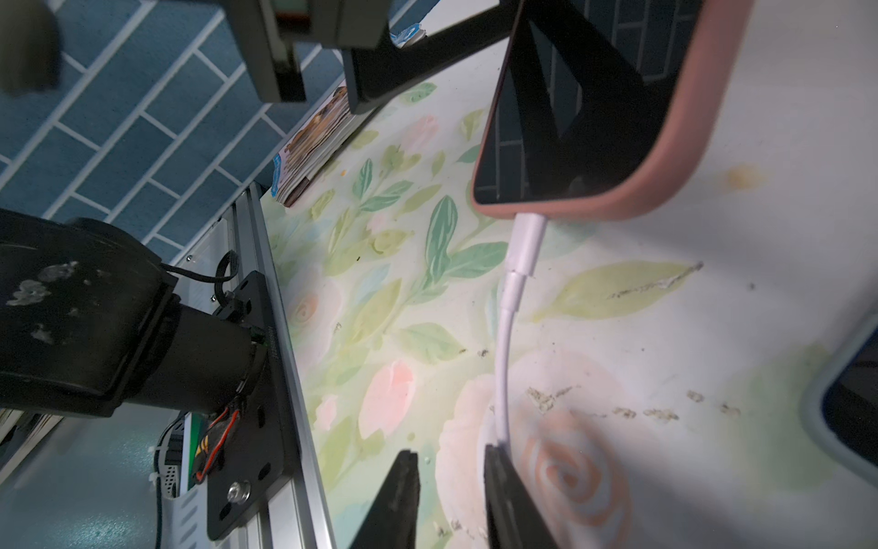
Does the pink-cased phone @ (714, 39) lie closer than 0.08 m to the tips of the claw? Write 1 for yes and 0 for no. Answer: 0
